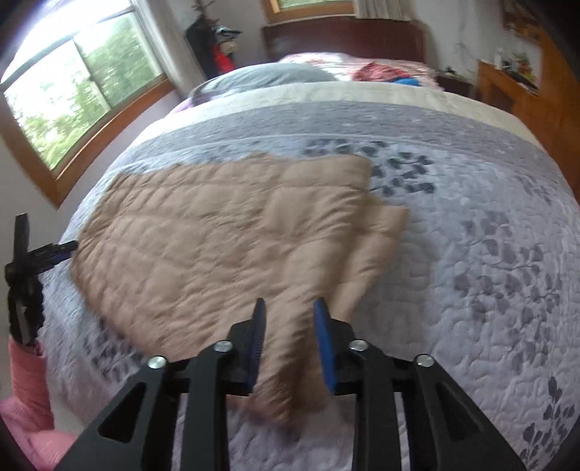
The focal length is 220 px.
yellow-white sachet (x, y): Not found.
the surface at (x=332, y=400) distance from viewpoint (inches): 6
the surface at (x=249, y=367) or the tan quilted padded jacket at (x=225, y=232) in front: surface at (x=249, y=367)
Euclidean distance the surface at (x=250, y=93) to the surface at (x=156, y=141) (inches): 13
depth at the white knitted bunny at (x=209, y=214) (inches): Not in the image.
